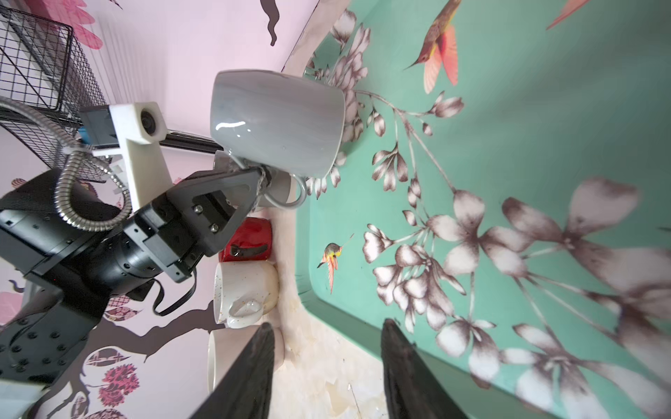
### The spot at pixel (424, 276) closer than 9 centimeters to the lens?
nope

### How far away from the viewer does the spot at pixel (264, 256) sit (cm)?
44.9 centimeters

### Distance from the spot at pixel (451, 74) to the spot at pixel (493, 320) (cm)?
14.6 centimeters

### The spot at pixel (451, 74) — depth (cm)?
16.1 centimeters

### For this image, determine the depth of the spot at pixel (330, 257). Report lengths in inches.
10.9 inches

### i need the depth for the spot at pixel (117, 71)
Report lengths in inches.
20.6 inches

